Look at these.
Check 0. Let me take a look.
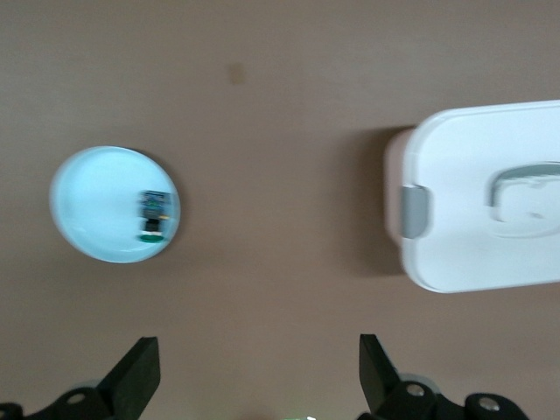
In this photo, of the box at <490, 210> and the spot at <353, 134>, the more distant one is the spot at <353, 134>.
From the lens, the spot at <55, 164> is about 520 millimetres away.
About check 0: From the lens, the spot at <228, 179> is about 544 millimetres away.
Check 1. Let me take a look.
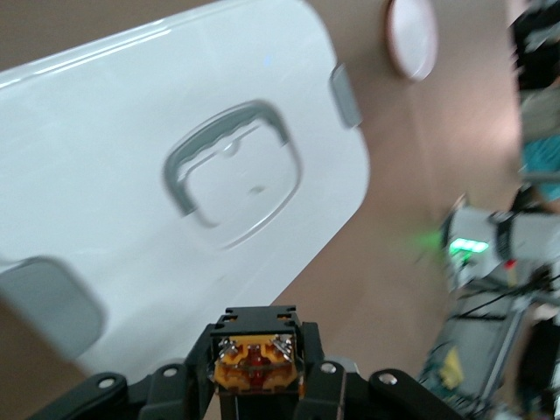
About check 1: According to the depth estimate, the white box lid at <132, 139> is 216 millimetres from the camera.
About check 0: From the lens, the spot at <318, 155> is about 546 millimetres away.
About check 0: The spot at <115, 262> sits 542 millimetres from the camera.
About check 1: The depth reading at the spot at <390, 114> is 658 millimetres.
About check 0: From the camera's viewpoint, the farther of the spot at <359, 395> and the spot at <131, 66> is the spot at <359, 395>.
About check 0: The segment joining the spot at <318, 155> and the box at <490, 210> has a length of 253 millimetres.
